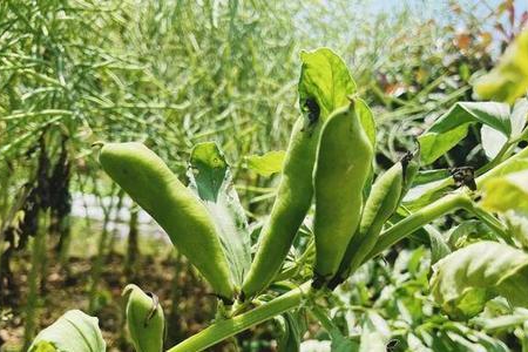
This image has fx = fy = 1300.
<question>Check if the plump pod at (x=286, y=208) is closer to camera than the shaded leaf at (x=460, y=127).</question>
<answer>Yes</answer>
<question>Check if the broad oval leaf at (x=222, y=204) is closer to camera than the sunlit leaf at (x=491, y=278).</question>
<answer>No</answer>
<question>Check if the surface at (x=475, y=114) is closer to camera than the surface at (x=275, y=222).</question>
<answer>No</answer>
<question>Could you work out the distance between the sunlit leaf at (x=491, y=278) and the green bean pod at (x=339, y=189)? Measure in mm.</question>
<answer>84 mm</answer>
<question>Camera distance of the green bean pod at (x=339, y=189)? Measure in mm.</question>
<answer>607 mm</answer>
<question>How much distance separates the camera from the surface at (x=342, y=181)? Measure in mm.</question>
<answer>604 mm</answer>
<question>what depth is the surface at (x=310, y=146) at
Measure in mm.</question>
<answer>651 mm</answer>
